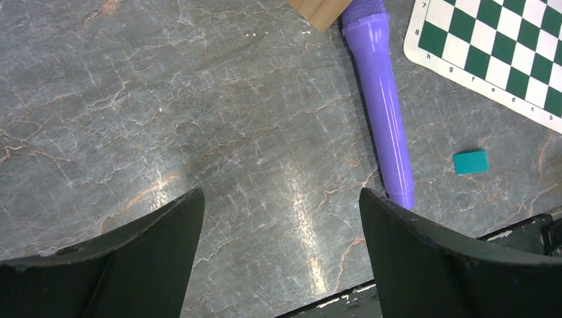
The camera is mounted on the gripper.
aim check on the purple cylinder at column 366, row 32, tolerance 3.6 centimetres no
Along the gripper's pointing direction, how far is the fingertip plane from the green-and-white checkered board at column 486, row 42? Something like 281 millimetres.
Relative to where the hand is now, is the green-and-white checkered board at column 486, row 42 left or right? Going by the photo, right.
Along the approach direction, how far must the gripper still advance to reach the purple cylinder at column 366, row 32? Around 201 millimetres to go.
